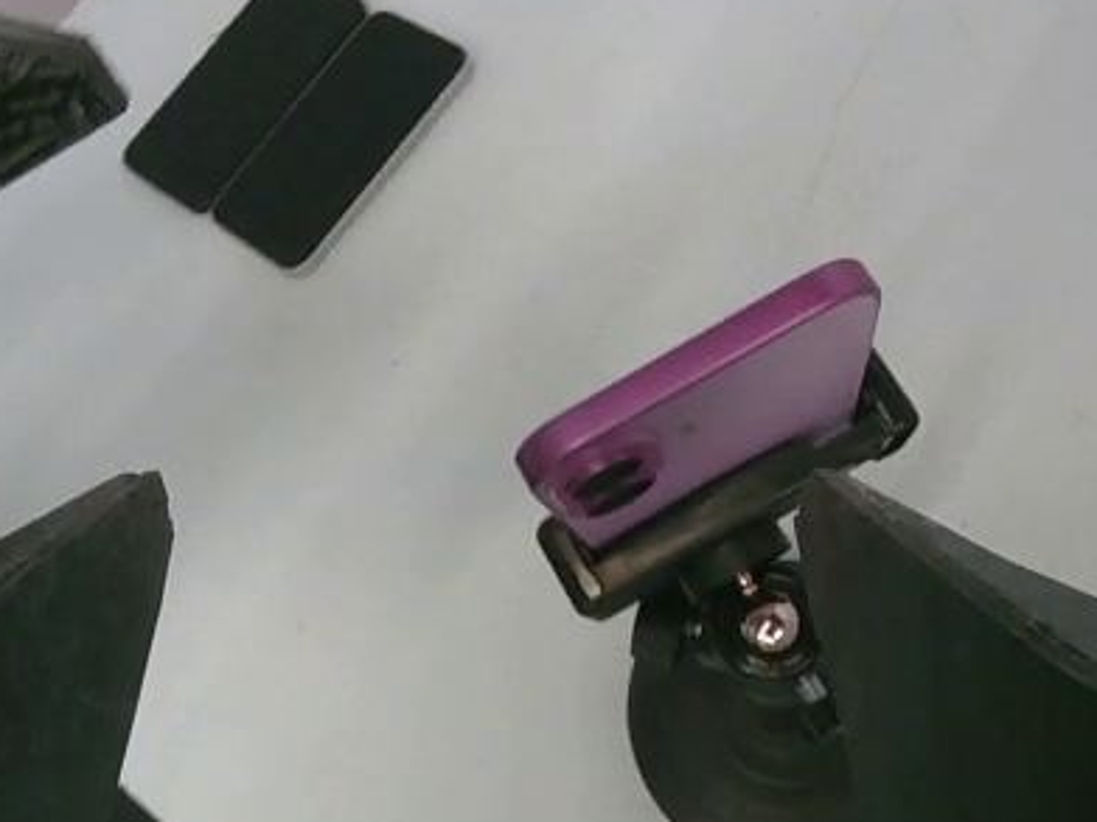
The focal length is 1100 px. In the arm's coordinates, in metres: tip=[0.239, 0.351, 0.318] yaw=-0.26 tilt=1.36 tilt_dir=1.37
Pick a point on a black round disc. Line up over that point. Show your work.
Black round disc: at (736, 770)
Spot straight below the gripper: (709, 766)
Error right in the picture ~ 0.009 m
Error up in the picture ~ -0.002 m
Picture right, in the arm's axes = (cos(yaw), sin(yaw)) = (cos(-0.26), sin(-0.26)) = (0.966, -0.257)
Picture up, in the arm's axes = (-sin(yaw), cos(yaw)) = (0.257, 0.966)
Move = error right * picture right + error up * picture up = 0.009 * (0.966, -0.257) + (-0.002) * (0.257, 0.966) = (0.008, -0.004) m
Goal = tip + move = (0.239, 0.351) + (0.008, -0.004) = (0.247, 0.347) m
Distance to move = sqrt(0.008**2 + (-0.004)**2) = 0.009 m
Lined up to begin with (within 0.02 m)? 0.009 < 0.02, so yes
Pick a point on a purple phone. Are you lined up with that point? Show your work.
Purple phone: at (772, 377)
Spot straight below the gripper: (709, 766)
Error right in the picture ~ 0.040 m
Error up in the picture ~ 0.042 m
Picture right, in the arm's axes = (cos(yaw), sin(yaw)) = (cos(-0.26), sin(-0.26)) = (0.966, -0.257)
Picture up, in the arm's axes = (-sin(yaw), cos(yaw)) = (0.257, 0.966)
Move = error right * picture right + error up * picture up = 0.040 * (0.966, -0.257) + 0.042 * (0.257, 0.966) = (0.049, 0.030) m
Goal = tip + move = (0.239, 0.351) + (0.049, 0.030) = (0.288, 0.381) m
Distance to move = sqrt(0.049**2 + 0.030**2) = 0.057 m
Lined up (within 0.02 m)? 0.057 >= 0.02, so no
